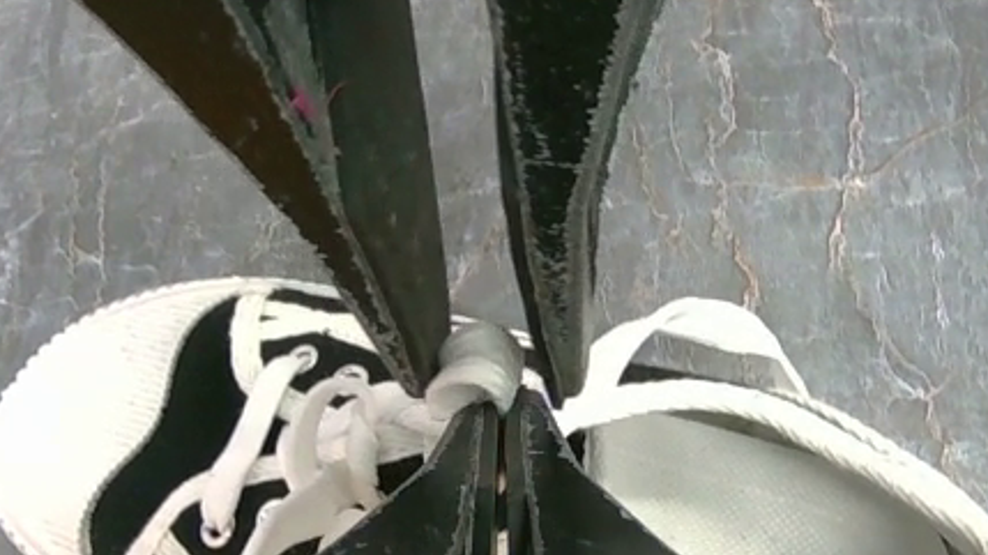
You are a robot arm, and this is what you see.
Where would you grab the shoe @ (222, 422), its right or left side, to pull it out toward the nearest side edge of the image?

left

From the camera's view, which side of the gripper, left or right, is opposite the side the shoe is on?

right

